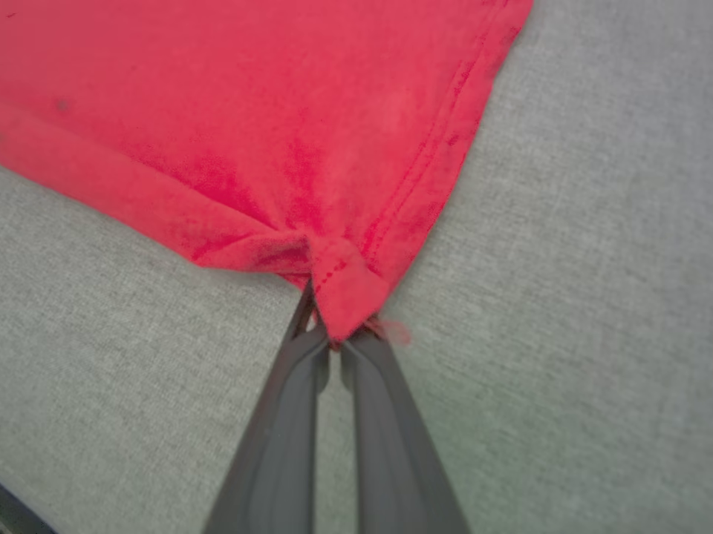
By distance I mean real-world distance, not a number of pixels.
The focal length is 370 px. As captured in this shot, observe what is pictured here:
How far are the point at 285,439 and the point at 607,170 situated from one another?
0.495 ft

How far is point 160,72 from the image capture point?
0.497 ft

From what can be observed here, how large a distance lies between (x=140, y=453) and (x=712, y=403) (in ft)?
0.62

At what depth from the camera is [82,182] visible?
0.448 ft

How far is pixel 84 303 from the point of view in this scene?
0.423ft

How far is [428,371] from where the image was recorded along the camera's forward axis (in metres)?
0.12

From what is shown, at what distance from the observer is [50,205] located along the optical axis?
0.14m

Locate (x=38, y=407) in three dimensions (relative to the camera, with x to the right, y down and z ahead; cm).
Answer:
(-11.8, 5.3, 12.3)

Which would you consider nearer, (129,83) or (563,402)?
(563,402)

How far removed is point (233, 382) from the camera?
0.12m

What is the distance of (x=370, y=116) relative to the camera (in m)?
0.14

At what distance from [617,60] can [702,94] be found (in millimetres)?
39

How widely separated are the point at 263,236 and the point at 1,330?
11.3 cm

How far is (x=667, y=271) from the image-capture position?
132 millimetres

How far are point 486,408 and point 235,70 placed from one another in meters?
0.16

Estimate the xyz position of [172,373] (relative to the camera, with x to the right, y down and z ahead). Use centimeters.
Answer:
(-6.4, 3.7, 12.2)

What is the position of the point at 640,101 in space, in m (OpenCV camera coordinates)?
(0.119, -0.070, 0.157)

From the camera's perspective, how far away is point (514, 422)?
0.12 meters

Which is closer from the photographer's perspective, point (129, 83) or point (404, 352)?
point (404, 352)

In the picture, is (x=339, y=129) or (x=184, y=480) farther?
(x=339, y=129)

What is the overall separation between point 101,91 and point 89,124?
0.67 inches
